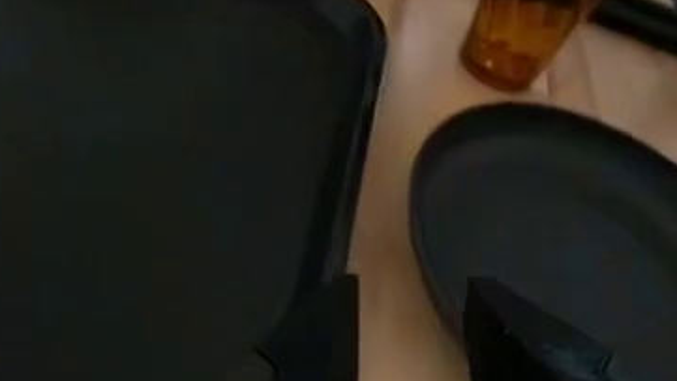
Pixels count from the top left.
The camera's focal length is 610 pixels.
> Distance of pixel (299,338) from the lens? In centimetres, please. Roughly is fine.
It's about 8 centimetres away.
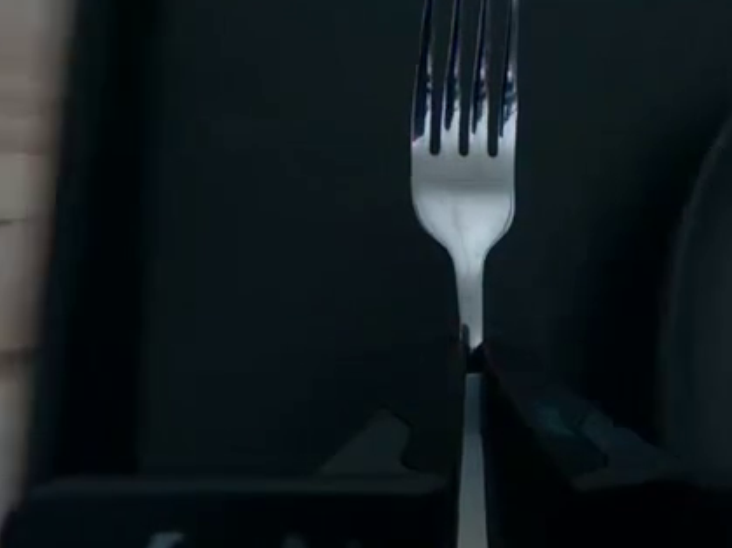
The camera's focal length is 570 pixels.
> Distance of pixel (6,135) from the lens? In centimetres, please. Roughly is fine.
It's about 17 centimetres away.
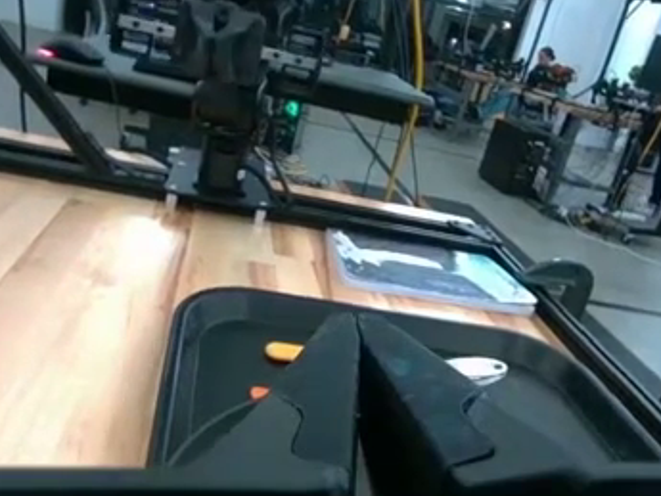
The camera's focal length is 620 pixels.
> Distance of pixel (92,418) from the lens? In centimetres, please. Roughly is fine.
It's about 38 centimetres away.
